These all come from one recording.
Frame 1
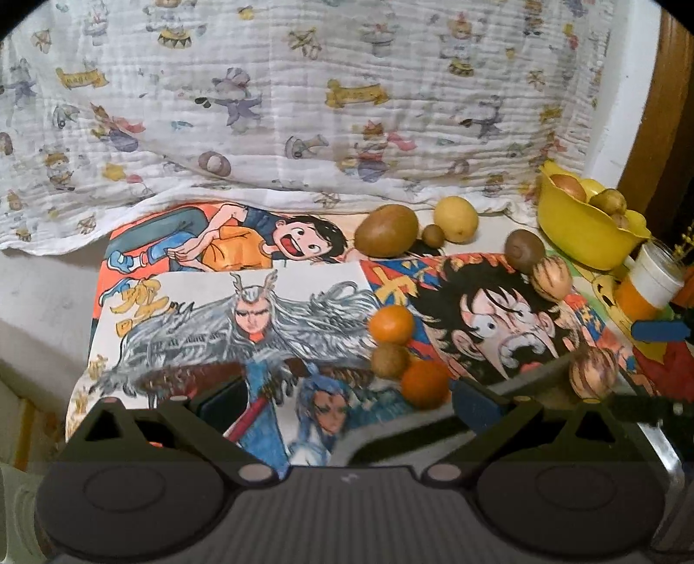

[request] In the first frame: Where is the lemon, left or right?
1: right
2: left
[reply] 1: right
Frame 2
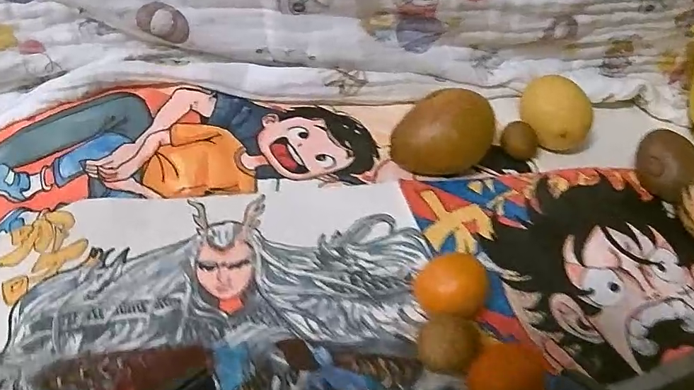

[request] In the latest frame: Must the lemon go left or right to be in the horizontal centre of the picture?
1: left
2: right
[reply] 1: left
